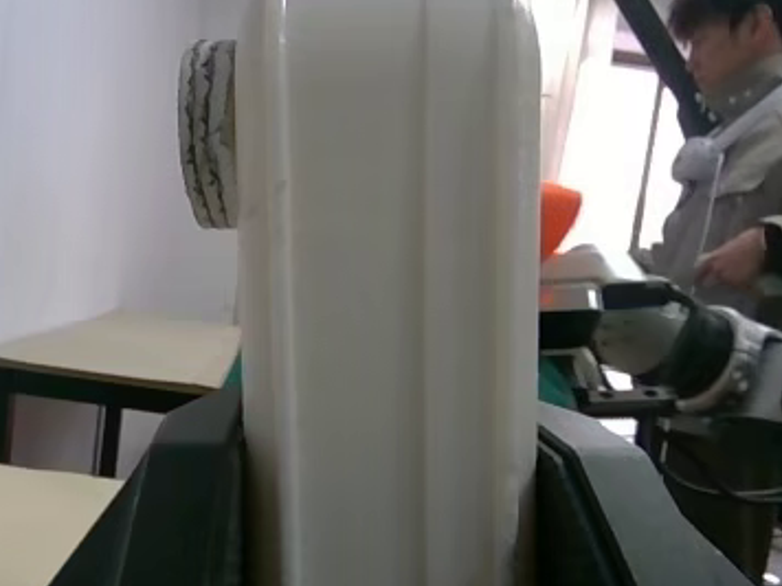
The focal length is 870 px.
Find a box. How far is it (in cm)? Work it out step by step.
Location: (381, 378)
Endpoints: (244, 399), (534, 399)
Span in pixels = 534 - 244 = 290 px
Real span: about 2.5 cm
Depth = focal length * real span / span in pixels = 870 * 2.5 / 290 = 7.5 cm
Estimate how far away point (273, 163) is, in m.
0.074
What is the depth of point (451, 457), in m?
0.073
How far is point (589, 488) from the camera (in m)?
0.068
